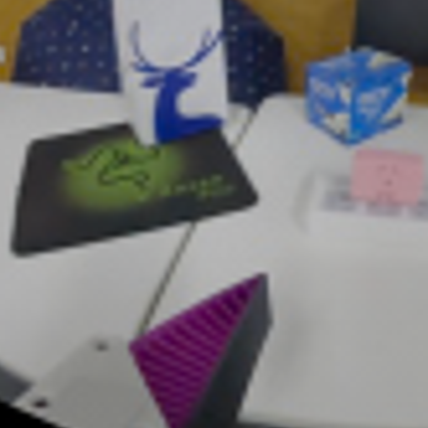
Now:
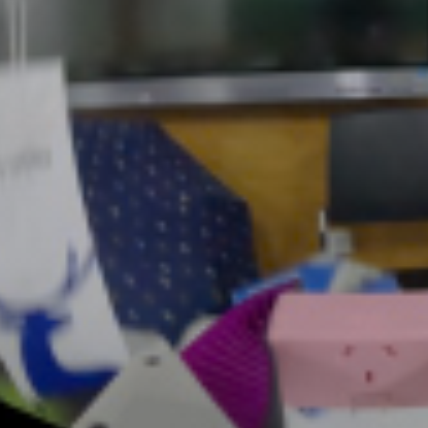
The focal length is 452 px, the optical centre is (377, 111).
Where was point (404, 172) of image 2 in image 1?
[418, 24]
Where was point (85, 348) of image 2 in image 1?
[200, 103]
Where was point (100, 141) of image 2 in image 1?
out of view
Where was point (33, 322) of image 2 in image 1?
[170, 82]
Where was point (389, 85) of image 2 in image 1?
out of view
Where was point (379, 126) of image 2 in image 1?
out of view
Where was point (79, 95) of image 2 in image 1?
out of view
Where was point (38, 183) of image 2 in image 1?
out of view
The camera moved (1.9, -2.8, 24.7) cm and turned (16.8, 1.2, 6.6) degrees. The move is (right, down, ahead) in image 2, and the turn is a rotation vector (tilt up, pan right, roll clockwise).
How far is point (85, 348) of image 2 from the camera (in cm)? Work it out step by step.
Same point in image 1: (200, 103)
Lens distortion: too large to triangulate
Estimated depth ~ 29.0 cm
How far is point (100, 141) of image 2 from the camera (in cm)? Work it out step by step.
Same point in image 1: out of view, so can't triangulate
Estimated depth ~ 103.1 cm
